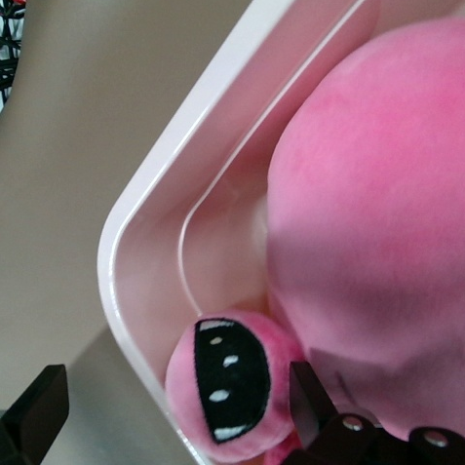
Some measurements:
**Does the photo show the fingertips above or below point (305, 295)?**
below

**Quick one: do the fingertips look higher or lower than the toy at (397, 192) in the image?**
lower

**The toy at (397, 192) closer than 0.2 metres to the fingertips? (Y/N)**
Y

